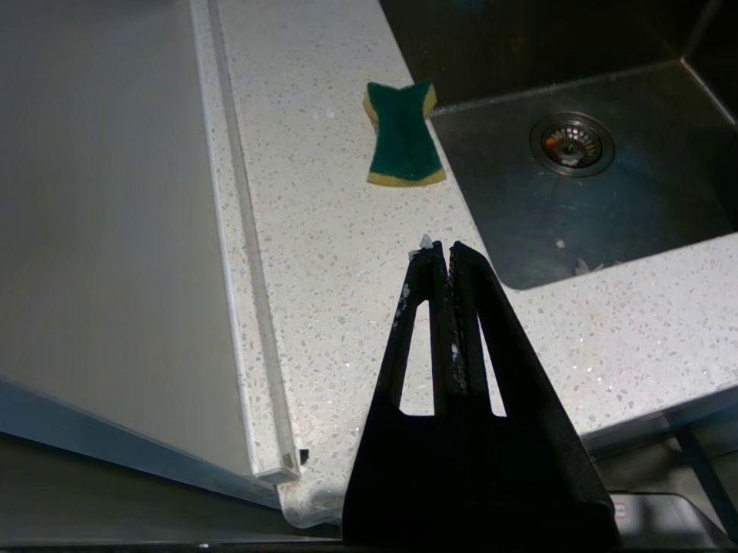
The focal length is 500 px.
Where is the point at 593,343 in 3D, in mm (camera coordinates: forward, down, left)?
(306, 42, -140)

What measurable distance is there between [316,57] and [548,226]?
1.079 ft

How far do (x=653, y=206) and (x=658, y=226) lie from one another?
27mm

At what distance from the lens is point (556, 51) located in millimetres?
630

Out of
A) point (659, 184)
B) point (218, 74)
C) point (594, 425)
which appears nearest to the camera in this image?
point (594, 425)

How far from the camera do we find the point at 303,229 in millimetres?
335

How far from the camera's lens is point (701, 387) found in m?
0.288

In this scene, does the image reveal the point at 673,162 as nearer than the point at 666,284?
No

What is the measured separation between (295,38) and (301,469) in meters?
0.325

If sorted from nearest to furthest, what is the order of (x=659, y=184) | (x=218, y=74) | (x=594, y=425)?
(x=594, y=425), (x=218, y=74), (x=659, y=184)

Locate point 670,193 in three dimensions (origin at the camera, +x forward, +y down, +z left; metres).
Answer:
(0.584, -0.100, -0.363)

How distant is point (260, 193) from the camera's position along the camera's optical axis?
34.6 cm

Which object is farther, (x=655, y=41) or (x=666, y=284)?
(x=655, y=41)

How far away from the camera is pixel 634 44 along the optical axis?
0.646m

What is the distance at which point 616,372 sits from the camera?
29.5 centimetres

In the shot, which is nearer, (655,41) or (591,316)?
(591,316)

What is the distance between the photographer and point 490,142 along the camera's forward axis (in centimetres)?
64.9

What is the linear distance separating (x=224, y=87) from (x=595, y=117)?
486 mm

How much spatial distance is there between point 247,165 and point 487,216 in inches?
12.87

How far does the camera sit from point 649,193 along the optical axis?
0.588 m

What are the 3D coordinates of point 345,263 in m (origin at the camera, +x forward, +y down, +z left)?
(0.323, -0.008, 0.015)

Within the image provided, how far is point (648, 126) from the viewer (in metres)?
0.632

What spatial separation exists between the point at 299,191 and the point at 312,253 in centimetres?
4.9
